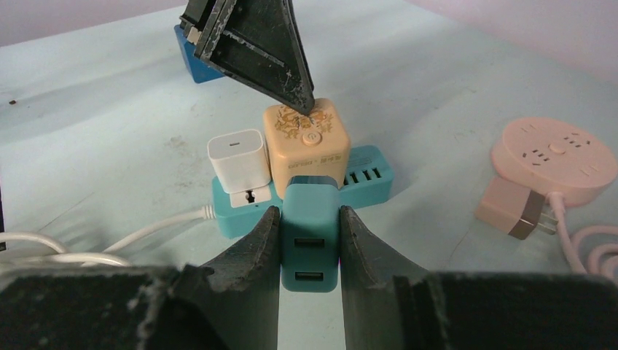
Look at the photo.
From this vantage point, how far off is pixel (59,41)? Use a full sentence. From the viewpoint of this photo, pixel (59,41) is 20.4 in away.
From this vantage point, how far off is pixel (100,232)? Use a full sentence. From the viewpoint of this photo, pixel (100,232) is 10.7 in away.
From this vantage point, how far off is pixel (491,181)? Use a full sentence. From the viewpoint of this photo, pixel (491,181) is 11.1 in away.
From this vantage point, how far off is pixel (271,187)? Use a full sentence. From the viewpoint of this photo, pixel (271,187) is 10.4 in away.
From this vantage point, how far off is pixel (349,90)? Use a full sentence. From the viewpoint of this photo, pixel (349,90) is 16.5 in away.
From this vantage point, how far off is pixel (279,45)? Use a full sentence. From the viewpoint of this photo, pixel (279,45) is 8.1 in away.
